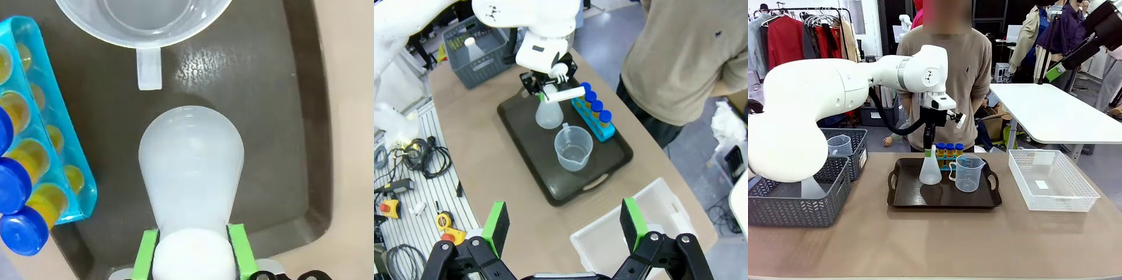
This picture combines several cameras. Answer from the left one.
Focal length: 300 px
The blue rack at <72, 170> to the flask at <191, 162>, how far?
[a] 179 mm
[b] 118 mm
[b] 118 mm
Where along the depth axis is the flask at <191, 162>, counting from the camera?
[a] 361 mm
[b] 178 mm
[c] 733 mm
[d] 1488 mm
[b] 178 mm
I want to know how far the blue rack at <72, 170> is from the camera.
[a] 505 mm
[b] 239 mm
[b] 239 mm
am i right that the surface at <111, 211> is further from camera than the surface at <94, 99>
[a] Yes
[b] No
[a] Yes
